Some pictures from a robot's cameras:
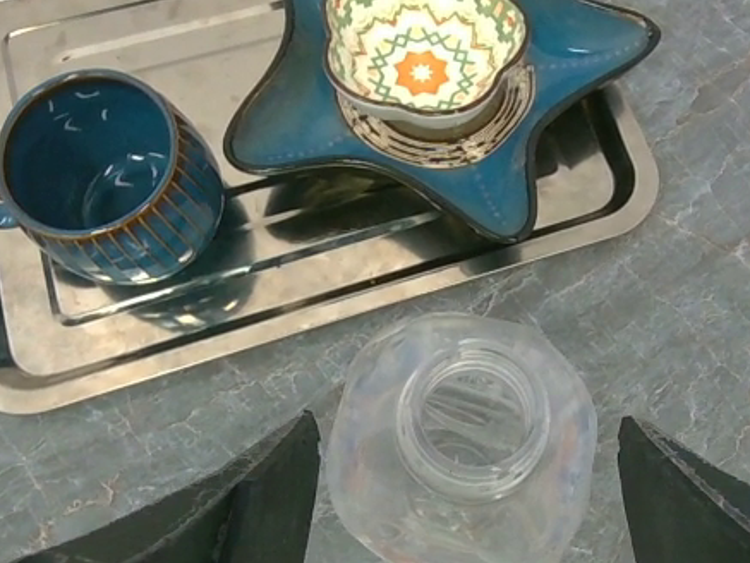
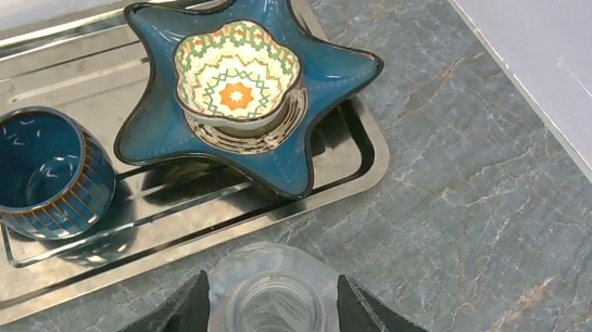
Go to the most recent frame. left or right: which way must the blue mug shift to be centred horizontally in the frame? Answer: right
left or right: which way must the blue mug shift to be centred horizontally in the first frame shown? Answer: right
